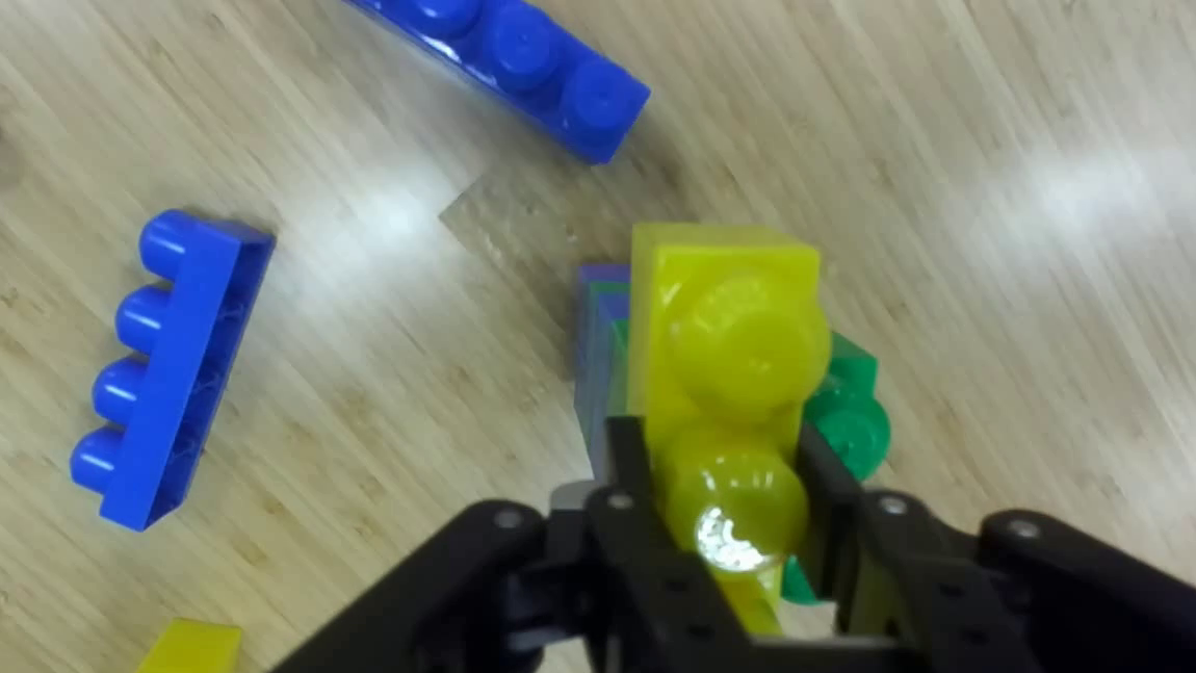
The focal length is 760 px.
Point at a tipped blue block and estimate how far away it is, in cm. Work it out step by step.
Location: (178, 365)
Edge pixels: (111, 519), (214, 222)
Span in the image = √((214 − 111)² + (519 − 222)²) = 314 px
Real span ≈ 12.7 cm
Depth = focal length × real span ÷ span in the image = 760 × 12.7 ÷ 314 = 30.7 cm
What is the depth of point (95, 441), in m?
0.30
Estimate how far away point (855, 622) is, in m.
0.12
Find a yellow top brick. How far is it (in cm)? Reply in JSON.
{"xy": [728, 399], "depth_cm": 14.2}
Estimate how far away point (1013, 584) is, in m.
0.12
